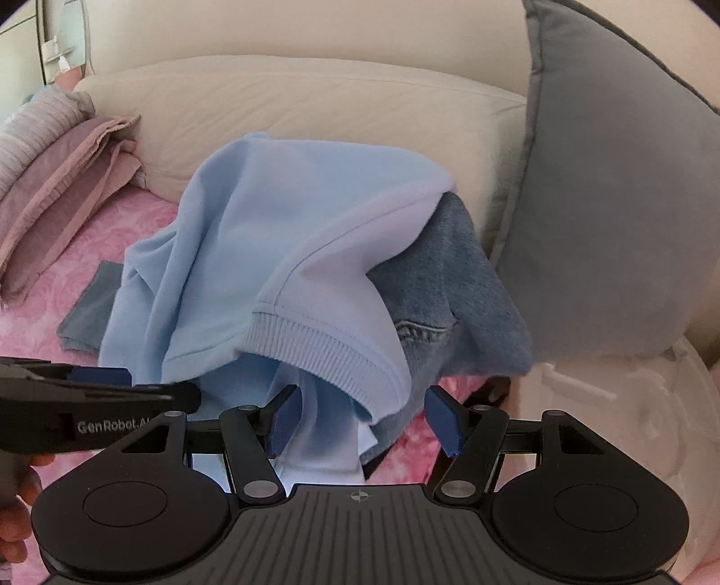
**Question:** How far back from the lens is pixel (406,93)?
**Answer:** Approximately 324mm

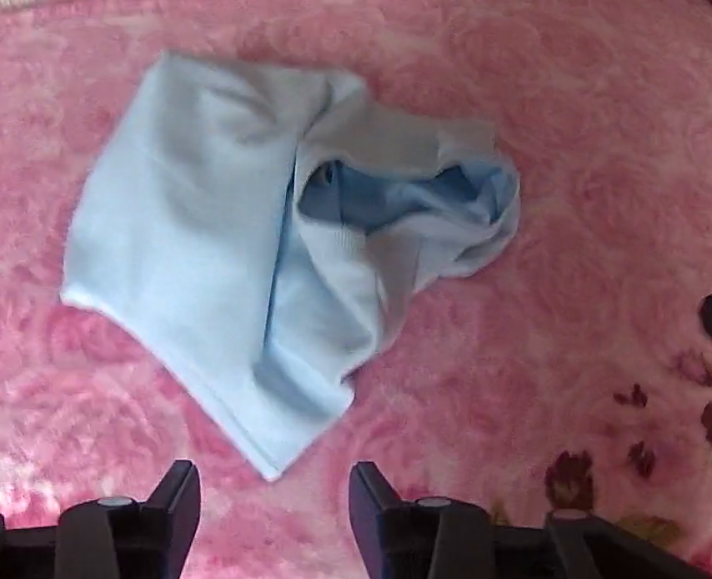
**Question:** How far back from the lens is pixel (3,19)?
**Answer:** Approximately 738mm

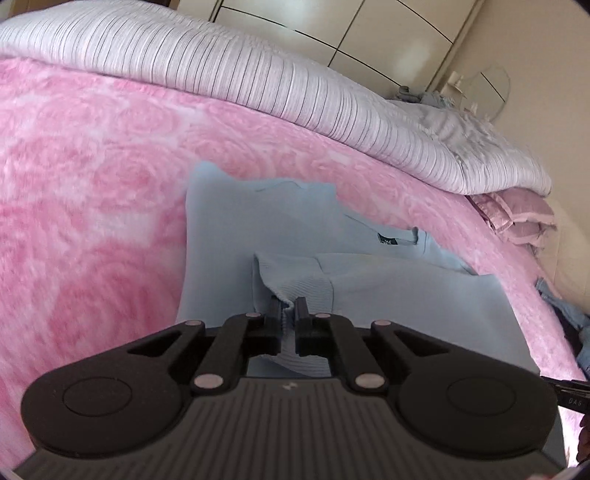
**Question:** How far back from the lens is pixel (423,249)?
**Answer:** Approximately 350mm

